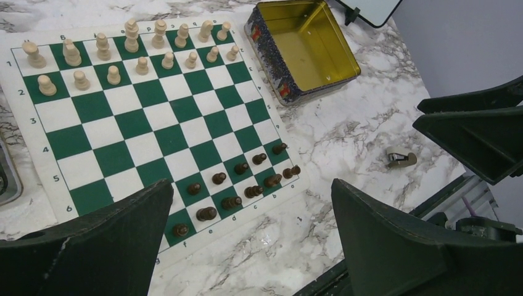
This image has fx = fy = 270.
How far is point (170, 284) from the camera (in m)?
0.324
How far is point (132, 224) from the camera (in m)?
0.103
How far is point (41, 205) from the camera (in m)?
0.289
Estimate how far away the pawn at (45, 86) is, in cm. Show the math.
Real size ≈ 2.6 cm
Edge pixels: (38, 76), (52, 95)
Apparent size = √((52 - 38)² + (95 - 76)²) = 24 px
Distance = focal length · real size / apparent size = 270 · 2.6 / 24 = 29.2 cm
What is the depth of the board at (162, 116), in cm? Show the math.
Real size ≈ 33.4 cm
Edge pixels: (37, 172), (258, 74)
Apparent size = √((258 - 37)² + (172 - 74)²) = 242 px
Distance = focal length · real size / apparent size = 270 · 33.4 / 242 = 37.3 cm
